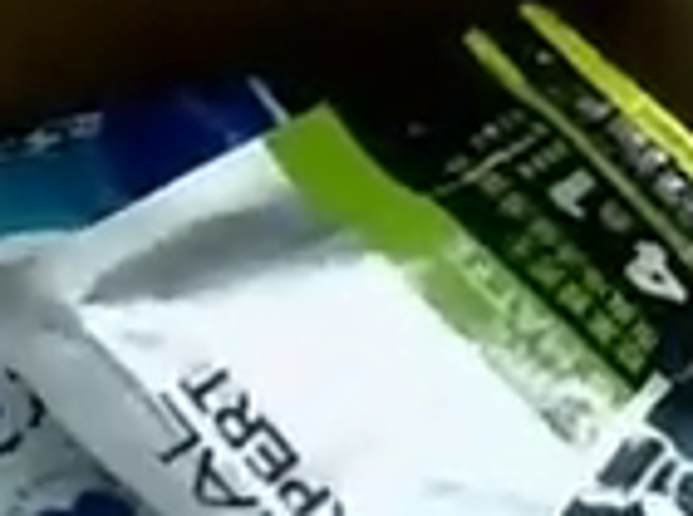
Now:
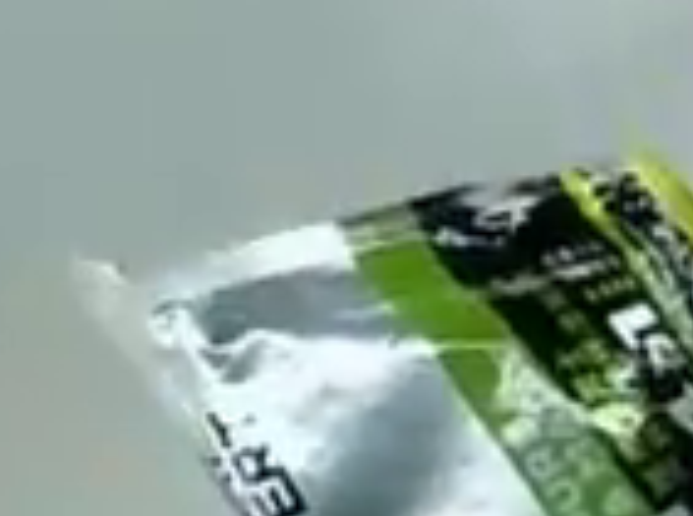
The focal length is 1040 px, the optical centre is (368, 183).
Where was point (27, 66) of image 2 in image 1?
hidden
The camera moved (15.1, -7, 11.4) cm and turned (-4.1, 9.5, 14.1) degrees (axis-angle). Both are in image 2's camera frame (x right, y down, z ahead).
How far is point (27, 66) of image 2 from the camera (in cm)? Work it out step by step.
In image 1: hidden, so can't triangulate
Estimated depth: about 32.3 cm
